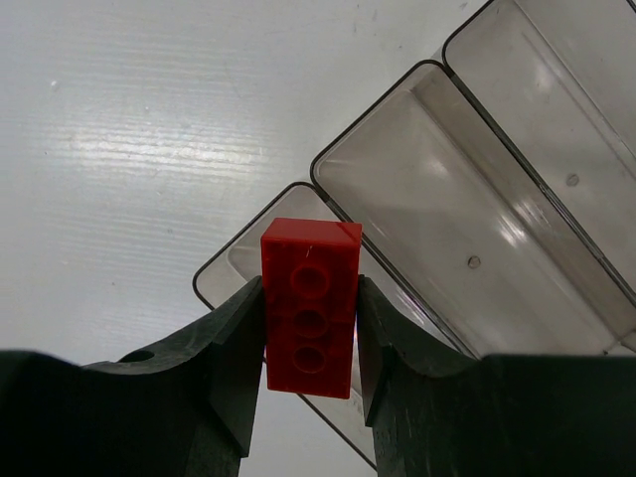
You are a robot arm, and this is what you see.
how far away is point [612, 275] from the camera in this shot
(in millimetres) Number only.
250

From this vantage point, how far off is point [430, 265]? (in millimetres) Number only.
249

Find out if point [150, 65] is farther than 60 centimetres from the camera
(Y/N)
N

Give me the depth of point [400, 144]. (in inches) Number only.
9.3

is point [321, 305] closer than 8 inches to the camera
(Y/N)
Y

